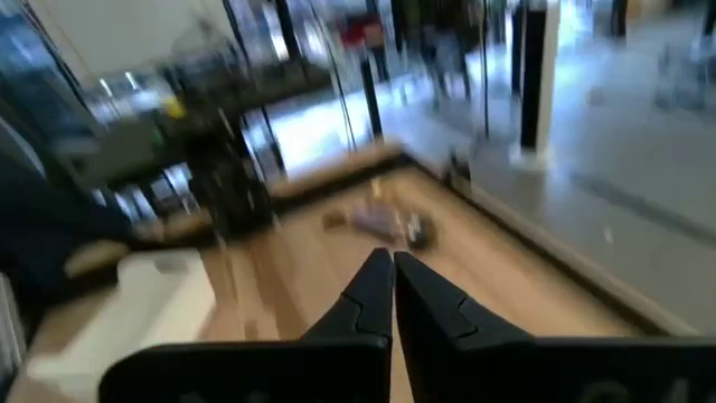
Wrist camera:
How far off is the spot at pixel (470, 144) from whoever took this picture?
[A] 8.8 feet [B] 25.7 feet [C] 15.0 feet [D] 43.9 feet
A
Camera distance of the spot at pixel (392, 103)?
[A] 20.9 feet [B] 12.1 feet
B
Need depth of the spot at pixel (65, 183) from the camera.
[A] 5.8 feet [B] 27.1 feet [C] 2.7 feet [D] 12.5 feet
A
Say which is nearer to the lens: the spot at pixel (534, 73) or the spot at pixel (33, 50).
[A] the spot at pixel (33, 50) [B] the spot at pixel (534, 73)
B
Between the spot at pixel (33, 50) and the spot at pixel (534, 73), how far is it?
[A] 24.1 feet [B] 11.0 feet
B
